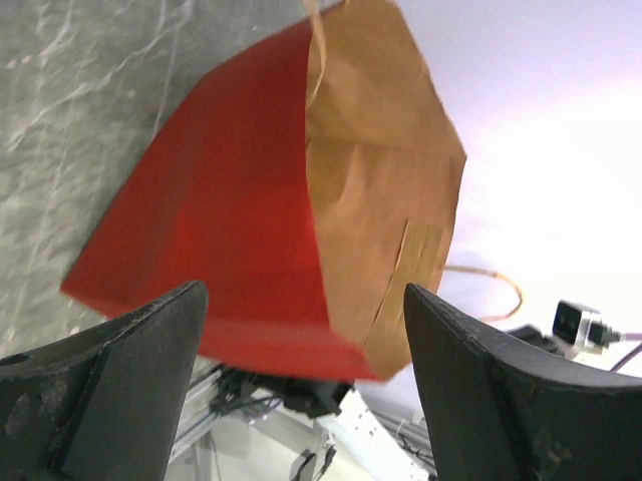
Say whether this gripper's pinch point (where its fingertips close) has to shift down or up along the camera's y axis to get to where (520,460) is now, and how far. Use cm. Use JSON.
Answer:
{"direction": "down", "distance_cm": 1.7}

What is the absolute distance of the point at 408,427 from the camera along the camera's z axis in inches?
33.90

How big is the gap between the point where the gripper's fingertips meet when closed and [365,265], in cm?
24.7

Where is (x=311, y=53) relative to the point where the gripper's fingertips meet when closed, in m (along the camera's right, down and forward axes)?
(-0.006, -0.135, 0.091)

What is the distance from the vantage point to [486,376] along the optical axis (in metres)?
0.07

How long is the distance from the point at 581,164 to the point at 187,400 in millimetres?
667

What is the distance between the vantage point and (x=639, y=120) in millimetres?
548

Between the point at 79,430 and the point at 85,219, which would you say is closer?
the point at 79,430

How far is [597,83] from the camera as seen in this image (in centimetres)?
56.2

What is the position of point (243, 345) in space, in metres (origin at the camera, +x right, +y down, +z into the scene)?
(-0.054, 0.072, 0.275)

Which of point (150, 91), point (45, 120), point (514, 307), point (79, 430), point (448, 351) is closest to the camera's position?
point (79, 430)

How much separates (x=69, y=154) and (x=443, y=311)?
0.34 m

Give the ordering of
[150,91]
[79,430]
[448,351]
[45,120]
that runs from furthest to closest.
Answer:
[150,91] > [45,120] > [448,351] > [79,430]

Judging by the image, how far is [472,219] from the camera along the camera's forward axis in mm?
698

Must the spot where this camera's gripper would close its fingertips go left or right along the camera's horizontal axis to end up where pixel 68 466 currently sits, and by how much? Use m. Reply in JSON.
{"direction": "left", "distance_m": 0.047}

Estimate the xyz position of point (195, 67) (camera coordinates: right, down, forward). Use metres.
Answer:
(-0.131, -0.185, 0.411)

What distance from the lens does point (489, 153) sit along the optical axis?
0.66 metres

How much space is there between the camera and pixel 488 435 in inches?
2.80

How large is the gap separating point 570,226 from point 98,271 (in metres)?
0.66

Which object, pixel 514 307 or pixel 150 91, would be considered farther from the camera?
pixel 514 307

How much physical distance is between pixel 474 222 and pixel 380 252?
376 mm

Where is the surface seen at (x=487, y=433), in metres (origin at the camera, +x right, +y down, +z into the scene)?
(0.031, 0.035, 0.071)

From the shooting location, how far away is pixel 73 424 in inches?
2.74

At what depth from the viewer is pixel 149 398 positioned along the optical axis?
9.9 cm

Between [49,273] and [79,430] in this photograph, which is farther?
[49,273]

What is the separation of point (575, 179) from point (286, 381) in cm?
54.2
